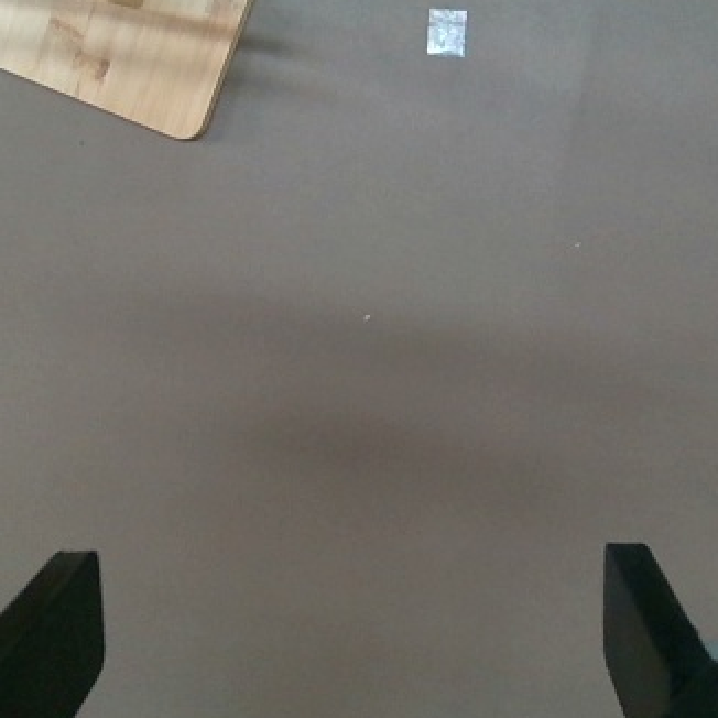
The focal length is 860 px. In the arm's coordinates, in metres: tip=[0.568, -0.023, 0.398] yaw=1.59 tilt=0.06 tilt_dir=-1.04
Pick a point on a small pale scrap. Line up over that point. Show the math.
Small pale scrap: pixel (445, 20)
Where the gripper would land: (427, 269)
Error right in the picture ≈ 0.015 m
Error up in the picture ≈ 0.160 m
Picture right, in the arm's axes = (cos(yaw), sin(yaw)) = (cos(1.59), sin(1.59)) = (-0.019, 1.000)
Picture up, in the arm's axes = (-sin(yaw), cos(yaw)) = (-1.000, -0.019)
Move = error right * picture right + error up * picture up = 0.015 * (-0.019, 1.000) + 0.160 * (-1.000, -0.019) = (-0.160, 0.012) m
New position = tip + move = (0.568, -0.023) + (-0.160, 0.012) = (0.408, -0.011) m
Length of the move = sqrt((-0.160)^2 + 0.012^2) = 0.160 m
Lined up already (within 0.02 m)? 0.160 >= 0.02, so no
